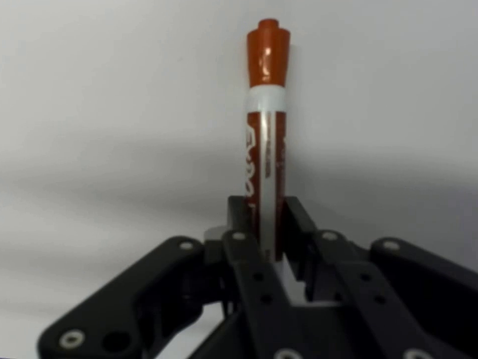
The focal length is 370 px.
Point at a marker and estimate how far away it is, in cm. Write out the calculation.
Location: (269, 38)
Endpoints: (246, 139), (284, 141)
Apparent span = √((284 - 246)² + (141 - 139)²) = 38 px
Real span ≈ 1.6 cm
Depth = focal length · real span / apparent span = 370 · 1.6 / 38 = 15.6 cm
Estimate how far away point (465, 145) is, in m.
0.19
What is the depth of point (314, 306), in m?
0.10
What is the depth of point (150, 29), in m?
0.16
